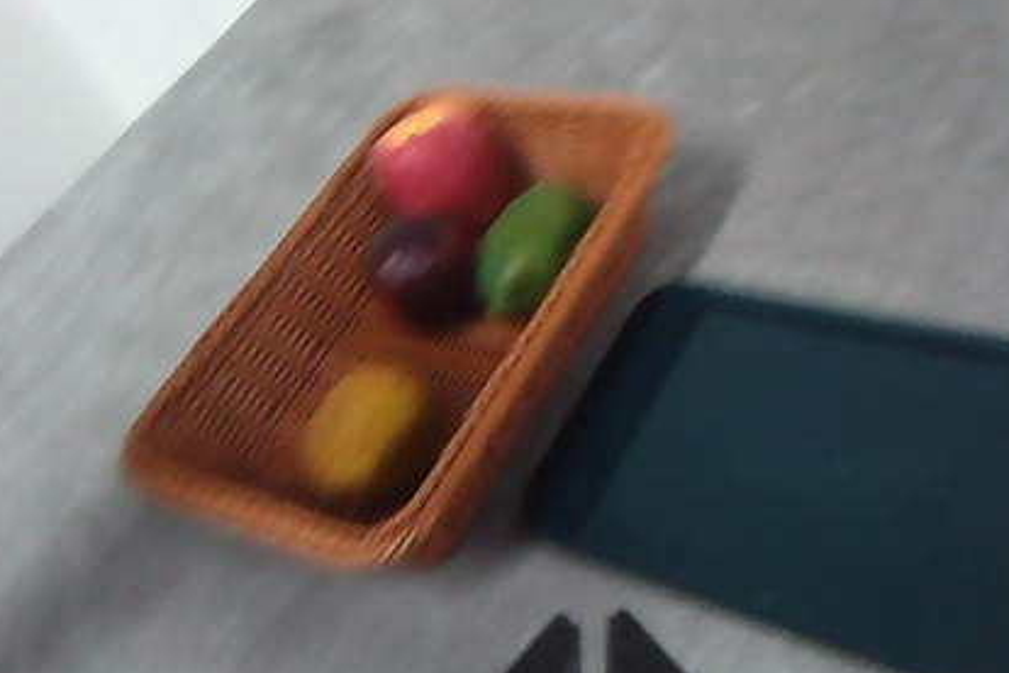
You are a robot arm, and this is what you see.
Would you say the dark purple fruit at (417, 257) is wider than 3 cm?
yes
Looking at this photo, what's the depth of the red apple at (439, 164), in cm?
approximately 57.5 cm
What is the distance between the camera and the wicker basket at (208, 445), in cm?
approximately 56.0 cm
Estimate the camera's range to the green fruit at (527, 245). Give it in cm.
approximately 53.5 cm
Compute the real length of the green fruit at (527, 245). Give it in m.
approximately 0.072 m
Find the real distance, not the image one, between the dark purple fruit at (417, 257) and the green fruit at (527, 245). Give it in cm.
approximately 5.7 cm
